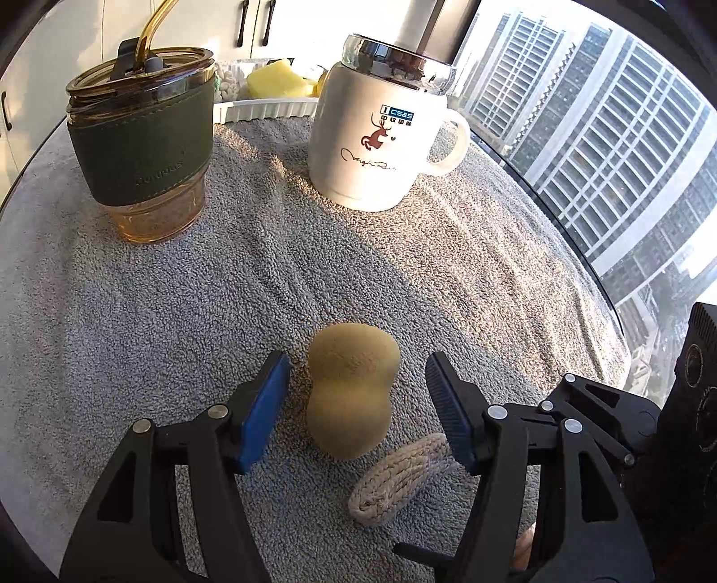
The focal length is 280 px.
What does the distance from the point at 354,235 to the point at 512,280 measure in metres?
0.139

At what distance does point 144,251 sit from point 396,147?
0.573ft

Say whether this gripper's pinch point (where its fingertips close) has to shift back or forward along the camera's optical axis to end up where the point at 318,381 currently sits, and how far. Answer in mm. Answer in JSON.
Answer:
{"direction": "back", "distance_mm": 22}

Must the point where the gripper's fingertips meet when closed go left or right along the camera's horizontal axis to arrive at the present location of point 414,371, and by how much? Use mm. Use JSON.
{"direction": "right", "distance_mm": 33}

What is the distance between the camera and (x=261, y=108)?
0.764 feet

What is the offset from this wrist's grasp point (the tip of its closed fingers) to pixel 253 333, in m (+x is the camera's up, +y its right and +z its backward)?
(0.011, -0.052, -0.003)

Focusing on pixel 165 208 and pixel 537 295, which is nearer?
pixel 165 208

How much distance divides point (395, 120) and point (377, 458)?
0.183m

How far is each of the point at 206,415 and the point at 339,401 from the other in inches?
1.95

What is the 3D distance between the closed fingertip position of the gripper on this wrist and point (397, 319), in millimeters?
41

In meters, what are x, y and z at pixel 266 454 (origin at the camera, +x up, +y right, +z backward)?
(-0.075, -0.040, -0.104)

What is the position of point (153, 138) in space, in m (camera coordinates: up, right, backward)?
(0.068, -0.093, -0.088)

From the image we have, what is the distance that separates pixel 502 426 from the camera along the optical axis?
68mm

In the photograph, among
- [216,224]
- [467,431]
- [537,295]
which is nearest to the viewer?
[467,431]

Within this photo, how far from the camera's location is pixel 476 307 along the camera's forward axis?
180 mm

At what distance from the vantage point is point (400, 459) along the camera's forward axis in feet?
0.320

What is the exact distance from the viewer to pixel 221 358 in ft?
0.398

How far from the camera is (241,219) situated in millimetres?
170

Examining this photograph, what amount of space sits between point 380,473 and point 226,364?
8.7 centimetres

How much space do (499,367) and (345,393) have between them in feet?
0.381

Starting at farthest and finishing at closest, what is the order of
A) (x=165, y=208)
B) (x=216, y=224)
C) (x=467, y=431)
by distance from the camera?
1. (x=216, y=224)
2. (x=165, y=208)
3. (x=467, y=431)

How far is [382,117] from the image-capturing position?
0.459 ft

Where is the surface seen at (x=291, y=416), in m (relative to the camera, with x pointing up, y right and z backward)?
(-0.060, -0.030, -0.117)

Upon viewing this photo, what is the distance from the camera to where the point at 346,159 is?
0.168 m

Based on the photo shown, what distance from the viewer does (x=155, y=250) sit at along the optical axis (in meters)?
0.140

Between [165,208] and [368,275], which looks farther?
[368,275]

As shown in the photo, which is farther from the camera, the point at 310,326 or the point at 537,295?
the point at 537,295
